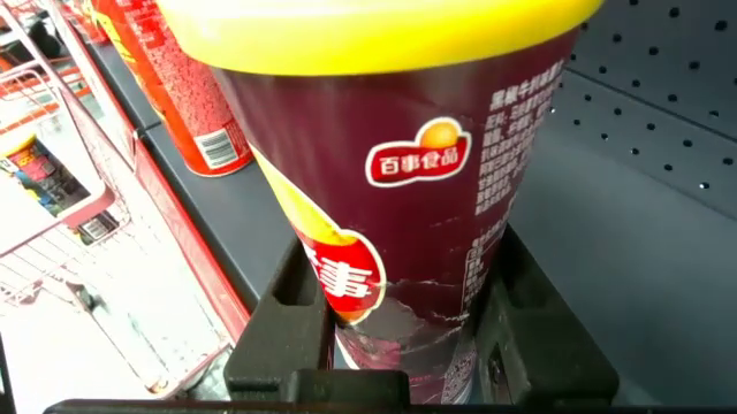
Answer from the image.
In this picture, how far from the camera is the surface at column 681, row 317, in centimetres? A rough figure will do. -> Close to 23 centimeters.
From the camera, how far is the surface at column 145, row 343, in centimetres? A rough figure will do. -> Maybe 121 centimeters.
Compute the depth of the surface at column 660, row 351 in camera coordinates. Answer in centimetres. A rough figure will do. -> Roughly 22 centimeters.
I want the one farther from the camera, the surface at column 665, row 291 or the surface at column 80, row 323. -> I think the surface at column 80, row 323.
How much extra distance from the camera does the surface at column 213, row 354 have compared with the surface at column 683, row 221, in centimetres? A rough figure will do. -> It's 85 centimeters deeper.
